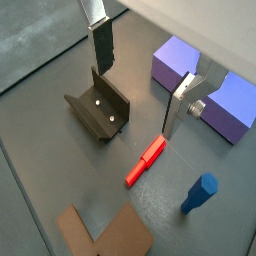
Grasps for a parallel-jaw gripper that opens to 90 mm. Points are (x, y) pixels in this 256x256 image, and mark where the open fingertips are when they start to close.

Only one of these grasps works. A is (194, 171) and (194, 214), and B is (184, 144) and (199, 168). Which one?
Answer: A

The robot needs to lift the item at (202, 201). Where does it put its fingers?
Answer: [[188, 175], [211, 211]]

